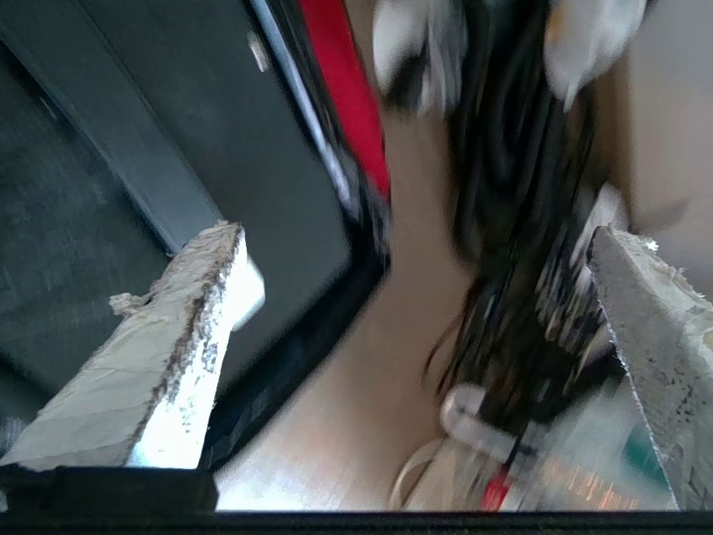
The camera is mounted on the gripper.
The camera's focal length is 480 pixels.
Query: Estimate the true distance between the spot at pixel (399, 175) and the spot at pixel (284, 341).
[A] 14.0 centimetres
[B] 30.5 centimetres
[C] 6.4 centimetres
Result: [B] 30.5 centimetres
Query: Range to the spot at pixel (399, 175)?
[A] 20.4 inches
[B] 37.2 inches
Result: [A] 20.4 inches
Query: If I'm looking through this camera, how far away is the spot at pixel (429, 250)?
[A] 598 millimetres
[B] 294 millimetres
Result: [A] 598 millimetres
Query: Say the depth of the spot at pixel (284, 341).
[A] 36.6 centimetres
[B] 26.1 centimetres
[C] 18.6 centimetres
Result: [B] 26.1 centimetres
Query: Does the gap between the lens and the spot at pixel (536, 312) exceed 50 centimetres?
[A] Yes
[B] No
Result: [A] Yes
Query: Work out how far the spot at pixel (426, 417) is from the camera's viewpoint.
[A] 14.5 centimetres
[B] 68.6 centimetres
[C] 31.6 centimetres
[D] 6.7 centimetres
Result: [B] 68.6 centimetres
